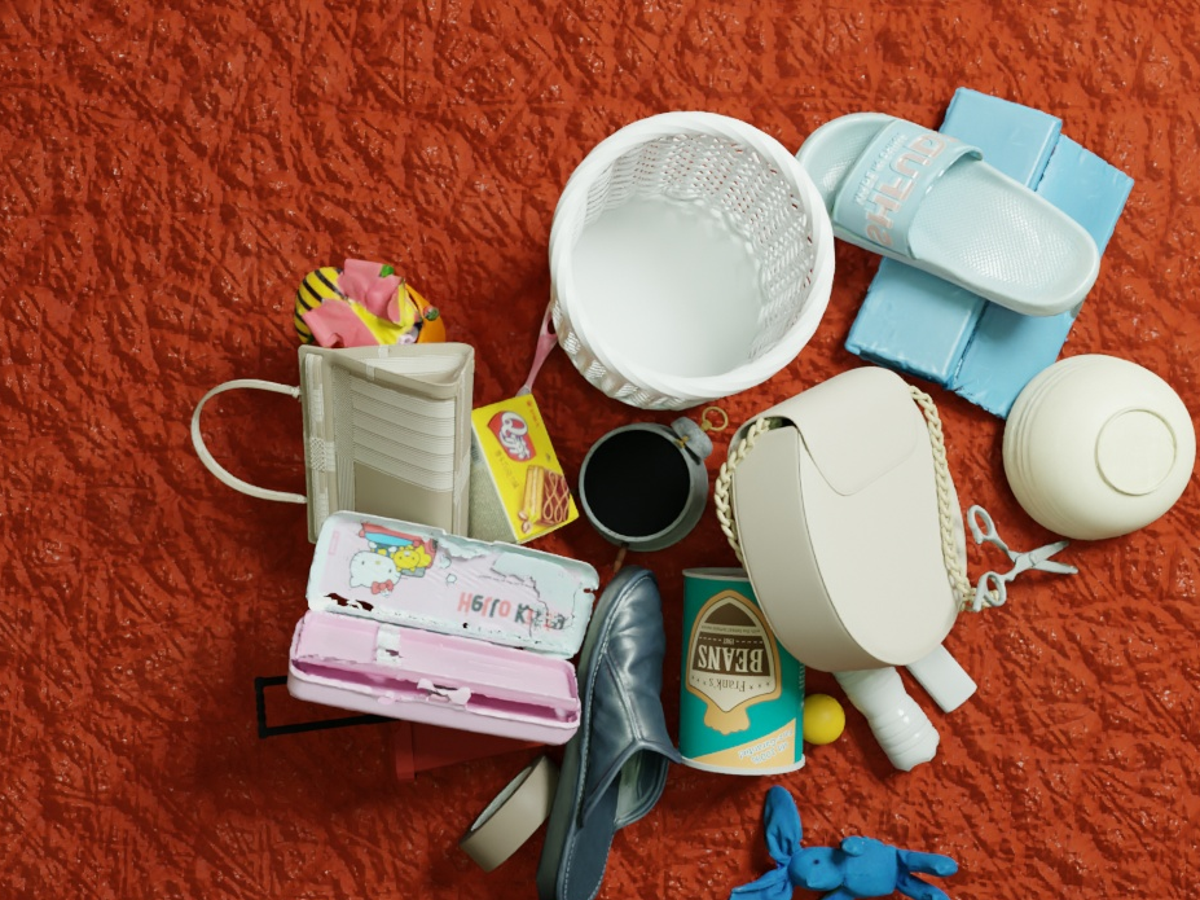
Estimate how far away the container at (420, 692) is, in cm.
90.2
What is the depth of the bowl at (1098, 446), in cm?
92.7
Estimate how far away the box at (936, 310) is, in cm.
94.8
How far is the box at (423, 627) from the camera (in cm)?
81.9
